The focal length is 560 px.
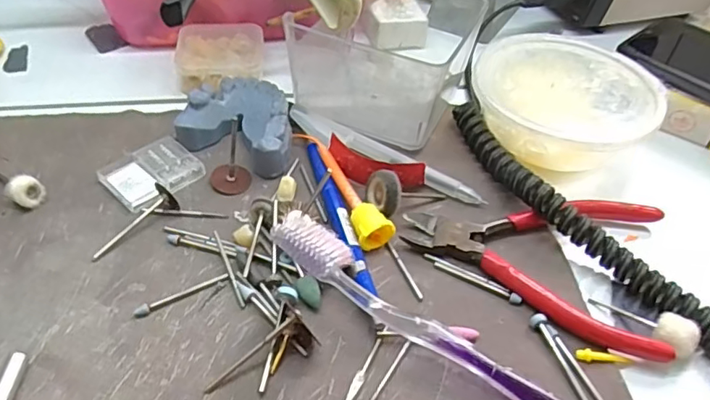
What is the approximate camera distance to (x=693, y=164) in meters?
0.343

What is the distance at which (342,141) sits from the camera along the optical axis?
0.306m

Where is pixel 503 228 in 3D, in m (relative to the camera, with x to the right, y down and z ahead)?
(0.075, 0.014, 0.282)

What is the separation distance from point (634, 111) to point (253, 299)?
0.223 meters

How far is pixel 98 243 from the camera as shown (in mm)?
269

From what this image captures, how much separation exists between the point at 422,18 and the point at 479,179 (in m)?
0.143

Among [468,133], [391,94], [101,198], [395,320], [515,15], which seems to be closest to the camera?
[395,320]

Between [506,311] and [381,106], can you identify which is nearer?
[506,311]

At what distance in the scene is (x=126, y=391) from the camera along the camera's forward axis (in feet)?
0.722

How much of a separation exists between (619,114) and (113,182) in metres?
0.270

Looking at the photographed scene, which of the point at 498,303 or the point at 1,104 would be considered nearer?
the point at 498,303

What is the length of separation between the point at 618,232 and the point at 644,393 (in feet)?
0.287

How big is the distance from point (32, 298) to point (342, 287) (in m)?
0.136

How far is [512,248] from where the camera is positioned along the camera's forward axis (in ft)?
0.925

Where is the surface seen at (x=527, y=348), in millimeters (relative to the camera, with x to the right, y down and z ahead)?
(74, 64, 243)

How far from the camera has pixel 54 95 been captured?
1.159ft

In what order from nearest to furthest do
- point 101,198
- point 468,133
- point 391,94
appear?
point 101,198
point 468,133
point 391,94

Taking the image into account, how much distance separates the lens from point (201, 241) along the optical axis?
0.892 feet

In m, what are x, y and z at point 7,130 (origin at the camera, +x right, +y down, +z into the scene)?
(-0.201, -0.040, 0.325)

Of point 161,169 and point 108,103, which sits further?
point 108,103

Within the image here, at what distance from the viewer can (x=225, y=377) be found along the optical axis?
225mm

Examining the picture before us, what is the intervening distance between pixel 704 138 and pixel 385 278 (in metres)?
0.227

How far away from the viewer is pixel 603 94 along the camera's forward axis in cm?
31.5
